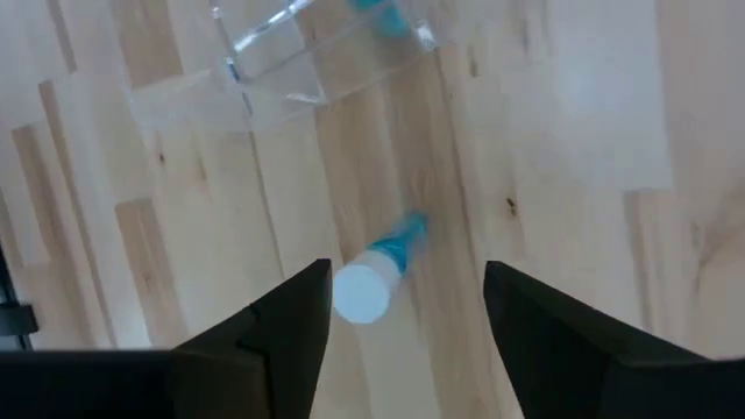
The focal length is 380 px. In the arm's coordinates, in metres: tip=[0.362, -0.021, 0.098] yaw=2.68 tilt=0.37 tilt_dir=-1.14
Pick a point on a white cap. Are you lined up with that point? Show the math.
White cap: at (363, 290)
Going straight down, the gripper lands at: (447, 220)
Error right in the picture ≈ -0.019 m
Error up in the picture ≈ -0.013 m
Picture right, in the arm's axes = (cos(yaw), sin(yaw)) = (cos(2.68), sin(2.68)) = (-0.895, 0.445)
Picture up, in the arm's axes = (-sin(yaw), cos(yaw)) = (-0.445, -0.895)
Move = error right × picture right + error up × picture up = -0.019 × (-0.895, 0.445) + (-0.013) × (-0.445, -0.895) = (0.023, 0.003) m
Goal = tip + move = (0.362, -0.021) + (0.023, 0.003) = (0.385, -0.018) m
Distance to move = √(0.023² + 0.003²) = 0.023 m
Lined up (within 0.02 m)? 0.023 ≥ 0.02, so no
